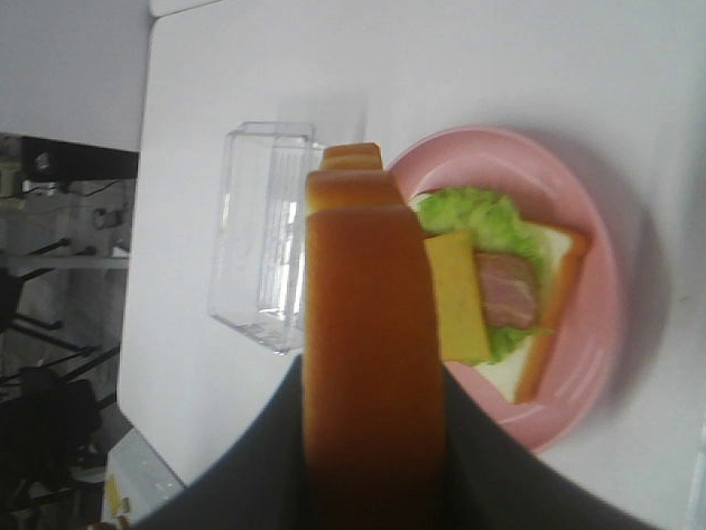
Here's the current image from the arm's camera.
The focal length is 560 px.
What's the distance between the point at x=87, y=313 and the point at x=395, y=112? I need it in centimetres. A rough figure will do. 312 centimetres.
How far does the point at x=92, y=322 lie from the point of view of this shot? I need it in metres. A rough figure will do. 3.10 metres.
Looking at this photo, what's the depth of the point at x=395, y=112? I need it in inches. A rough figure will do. 17 inches.
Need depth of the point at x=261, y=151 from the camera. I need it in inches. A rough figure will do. 22 inches.
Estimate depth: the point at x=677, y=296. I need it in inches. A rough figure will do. 11 inches.
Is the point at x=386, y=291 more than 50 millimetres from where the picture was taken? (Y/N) Y.
